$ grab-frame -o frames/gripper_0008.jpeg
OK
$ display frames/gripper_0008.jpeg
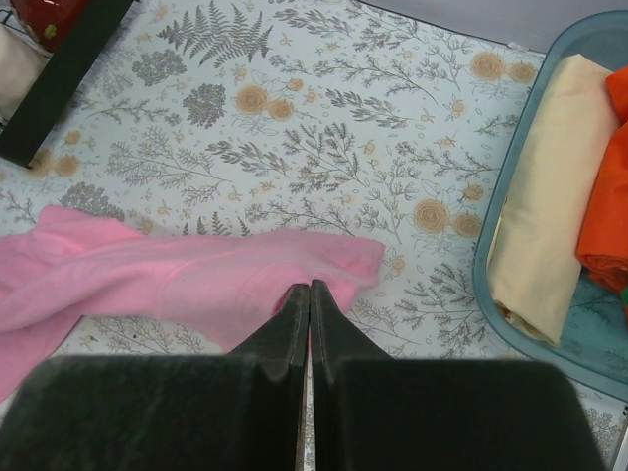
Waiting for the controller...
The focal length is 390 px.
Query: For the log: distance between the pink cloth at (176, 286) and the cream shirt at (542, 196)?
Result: Estimated: 0.353m.
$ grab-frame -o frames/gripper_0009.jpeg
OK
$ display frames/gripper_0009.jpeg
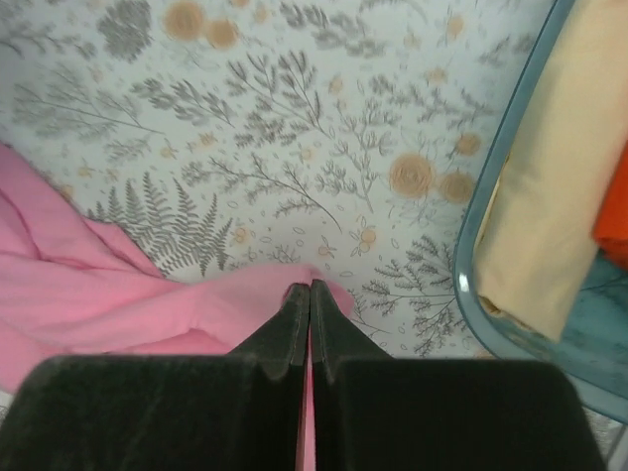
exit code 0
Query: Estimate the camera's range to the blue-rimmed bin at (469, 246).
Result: About 0.267m from the camera.
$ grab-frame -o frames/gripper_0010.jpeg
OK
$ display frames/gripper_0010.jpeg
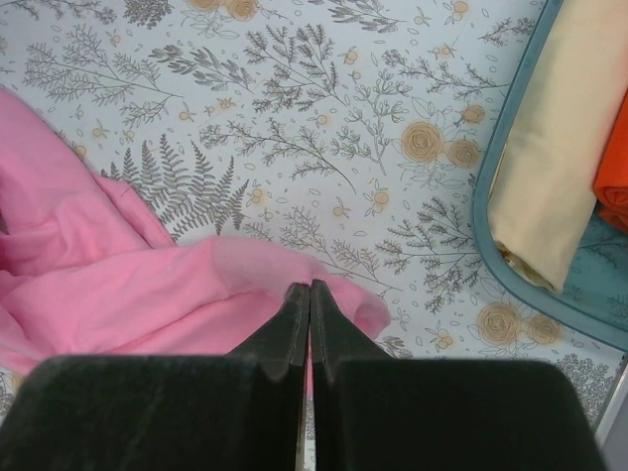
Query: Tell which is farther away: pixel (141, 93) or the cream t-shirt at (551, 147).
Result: Pixel (141, 93) lies farther out.
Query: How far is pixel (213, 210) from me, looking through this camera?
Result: Roughly 0.372m from the viewpoint.
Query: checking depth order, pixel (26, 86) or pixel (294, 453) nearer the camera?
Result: Pixel (294, 453) is in front.
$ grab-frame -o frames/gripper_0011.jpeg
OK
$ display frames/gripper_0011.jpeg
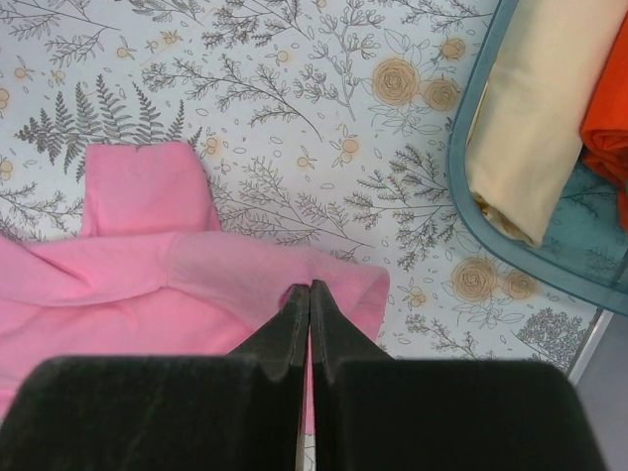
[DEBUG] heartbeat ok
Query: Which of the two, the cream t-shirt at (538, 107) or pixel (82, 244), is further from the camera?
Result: That would be pixel (82, 244).
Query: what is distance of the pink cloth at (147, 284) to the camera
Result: Approximately 0.306m.
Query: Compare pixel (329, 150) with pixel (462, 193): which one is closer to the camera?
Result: The nearer one is pixel (462, 193).
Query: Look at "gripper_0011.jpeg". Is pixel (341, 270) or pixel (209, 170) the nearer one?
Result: That would be pixel (341, 270).
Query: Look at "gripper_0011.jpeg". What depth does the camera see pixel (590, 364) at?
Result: 0.353m, roughly.
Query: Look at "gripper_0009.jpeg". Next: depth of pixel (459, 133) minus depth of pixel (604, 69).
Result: My estimate is 0.069m.
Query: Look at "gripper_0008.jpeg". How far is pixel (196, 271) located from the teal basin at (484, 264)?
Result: Straight line: 0.258m.
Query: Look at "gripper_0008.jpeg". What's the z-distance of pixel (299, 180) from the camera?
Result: Pixel (299, 180) sits about 0.461m away.
